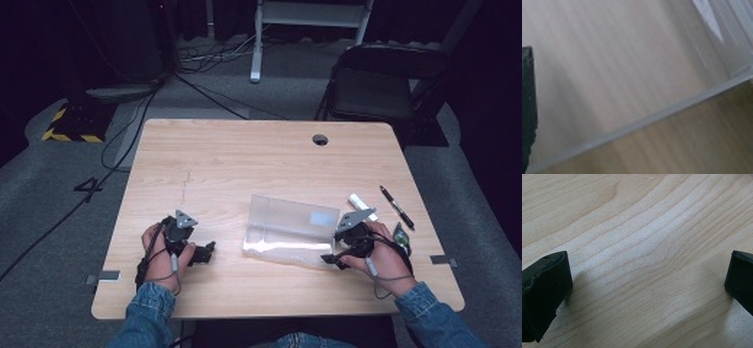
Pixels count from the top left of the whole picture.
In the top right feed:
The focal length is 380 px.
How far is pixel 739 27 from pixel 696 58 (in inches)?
0.71

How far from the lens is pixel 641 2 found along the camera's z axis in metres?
0.114

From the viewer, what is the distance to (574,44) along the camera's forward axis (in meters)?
0.111

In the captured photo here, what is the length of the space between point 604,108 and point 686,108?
2.3 cm

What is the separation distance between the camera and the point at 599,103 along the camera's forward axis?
0.108 meters

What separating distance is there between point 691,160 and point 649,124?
1.5 centimetres

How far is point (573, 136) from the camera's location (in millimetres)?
106

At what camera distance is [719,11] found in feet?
0.330

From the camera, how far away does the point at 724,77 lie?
0.110 m

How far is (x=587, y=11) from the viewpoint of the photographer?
113mm

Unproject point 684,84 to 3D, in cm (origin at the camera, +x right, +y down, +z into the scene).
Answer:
(1.3, -0.1, 11.0)

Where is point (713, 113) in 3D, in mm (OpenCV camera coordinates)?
(21, 7, 109)

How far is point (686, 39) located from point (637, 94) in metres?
0.022

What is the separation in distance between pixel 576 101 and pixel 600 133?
0.011 meters

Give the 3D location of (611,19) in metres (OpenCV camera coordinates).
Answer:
(-0.008, -0.020, 0.113)

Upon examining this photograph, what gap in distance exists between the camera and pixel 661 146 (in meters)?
0.107

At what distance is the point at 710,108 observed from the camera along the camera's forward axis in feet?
0.357

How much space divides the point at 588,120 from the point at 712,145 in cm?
3.5
